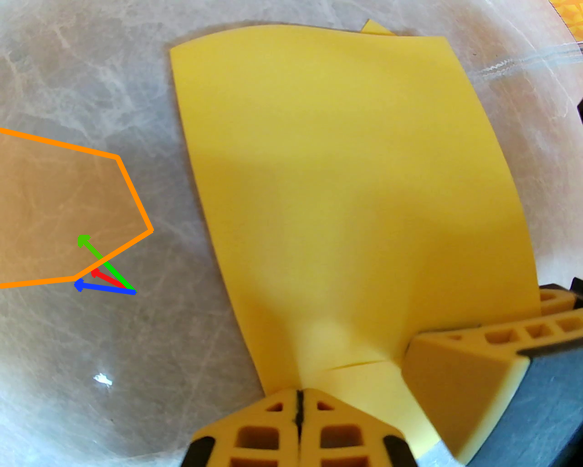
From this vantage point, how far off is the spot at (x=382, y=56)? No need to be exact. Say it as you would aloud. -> nine centimetres
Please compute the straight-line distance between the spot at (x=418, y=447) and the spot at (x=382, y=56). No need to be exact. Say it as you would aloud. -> eighteen centimetres
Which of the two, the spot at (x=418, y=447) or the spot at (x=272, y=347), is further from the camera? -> the spot at (x=418, y=447)
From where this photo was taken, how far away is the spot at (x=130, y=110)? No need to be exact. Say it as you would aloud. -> seven centimetres
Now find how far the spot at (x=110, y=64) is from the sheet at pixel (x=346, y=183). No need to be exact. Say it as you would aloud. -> eight centimetres
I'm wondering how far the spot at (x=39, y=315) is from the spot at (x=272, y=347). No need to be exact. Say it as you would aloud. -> seven centimetres
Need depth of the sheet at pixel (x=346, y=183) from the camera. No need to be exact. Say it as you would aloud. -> nine centimetres
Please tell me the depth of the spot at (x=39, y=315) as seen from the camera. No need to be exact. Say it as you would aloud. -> six centimetres
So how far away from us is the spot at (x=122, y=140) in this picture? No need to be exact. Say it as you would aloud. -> seven centimetres
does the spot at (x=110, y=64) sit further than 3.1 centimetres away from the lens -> yep
